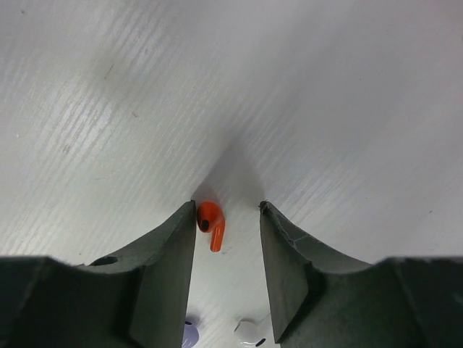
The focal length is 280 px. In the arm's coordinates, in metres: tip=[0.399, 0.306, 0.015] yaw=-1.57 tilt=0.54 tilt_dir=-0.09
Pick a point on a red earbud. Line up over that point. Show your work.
Red earbud: pixel (208, 218)
Where the gripper would land: (227, 204)
Gap right in the picture ≈ -0.010 m
Gap up in the picture ≈ -0.005 m
Picture right, in the arm's axes = (cos(yaw), sin(yaw)) = (cos(-1.57), sin(-1.57)) = (0.001, -1.000)
Picture up, in the arm's axes = (-sin(yaw), cos(yaw)) = (1.000, 0.001)
Move = gap right × picture right + gap up × picture up = -0.010 × (0.001, -1.000) + (-0.005) × (1.000, 0.001) = (-0.005, 0.010) m
Goal = tip + move = (0.399, 0.306) + (-0.005, 0.010) = (0.394, 0.316) m
Distance to move = √((-0.005)² + 0.010²) = 0.011 m
Lined up already (within 0.02 m)? 0.011 < 0.02, so yes
